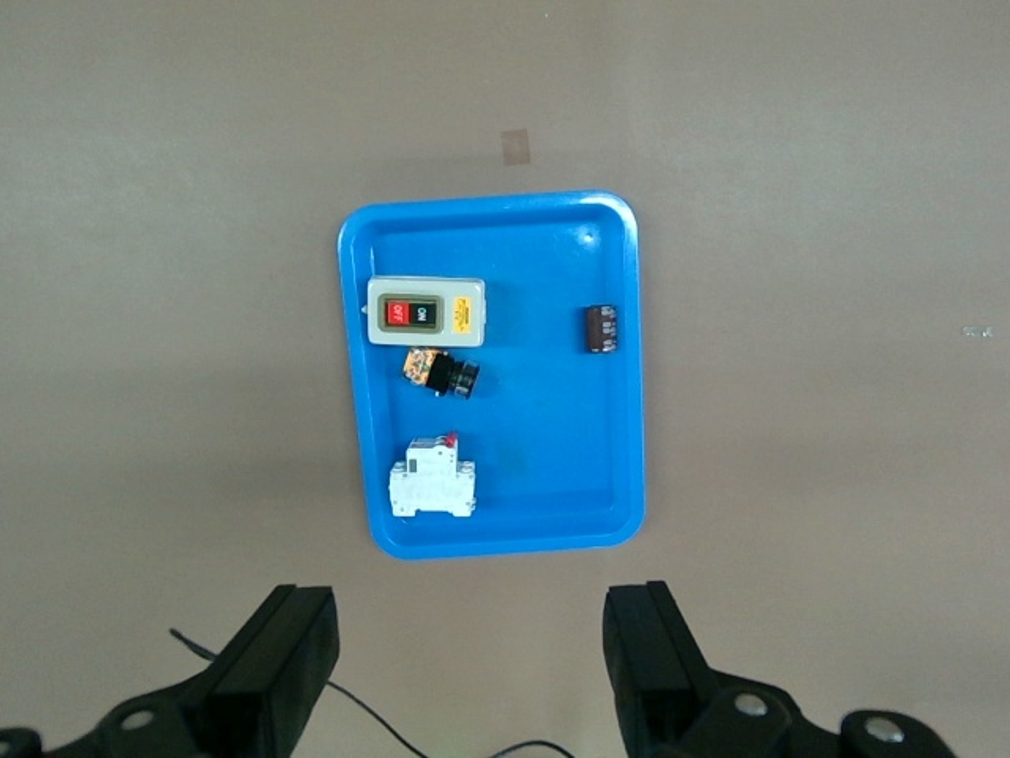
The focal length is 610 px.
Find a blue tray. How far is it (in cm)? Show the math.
Position in the image: (548, 425)
Opposite edges: (484, 197), (506, 552)
Size in the image = √((506 - 484)² + (552 - 197)²) = 356 px
True size ≈ 33.2 cm
Depth = focal length · true size / size in the image = 610 · 33.2 / 356 = 56.9 cm
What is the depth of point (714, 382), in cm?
59.6
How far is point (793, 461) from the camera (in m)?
0.613
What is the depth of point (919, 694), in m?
0.667
